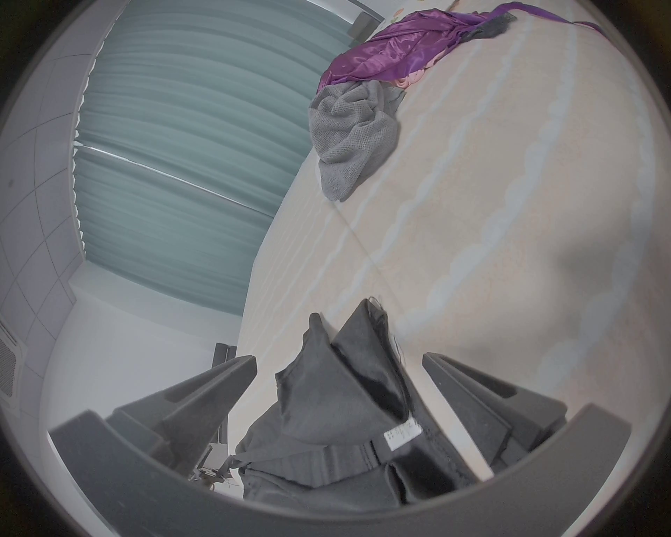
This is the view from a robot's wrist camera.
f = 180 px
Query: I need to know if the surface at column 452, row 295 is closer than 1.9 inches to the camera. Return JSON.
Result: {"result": false}
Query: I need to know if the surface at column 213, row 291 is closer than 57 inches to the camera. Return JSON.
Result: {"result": false}
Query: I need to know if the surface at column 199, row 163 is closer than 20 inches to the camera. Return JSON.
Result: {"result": false}
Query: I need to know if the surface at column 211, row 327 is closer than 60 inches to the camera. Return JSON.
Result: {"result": false}
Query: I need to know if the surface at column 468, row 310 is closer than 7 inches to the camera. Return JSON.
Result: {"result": true}
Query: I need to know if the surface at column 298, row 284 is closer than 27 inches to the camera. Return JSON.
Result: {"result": true}
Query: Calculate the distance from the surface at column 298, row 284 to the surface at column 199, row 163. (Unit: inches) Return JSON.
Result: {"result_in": 62.3}
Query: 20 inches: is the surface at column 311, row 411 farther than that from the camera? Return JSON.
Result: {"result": false}
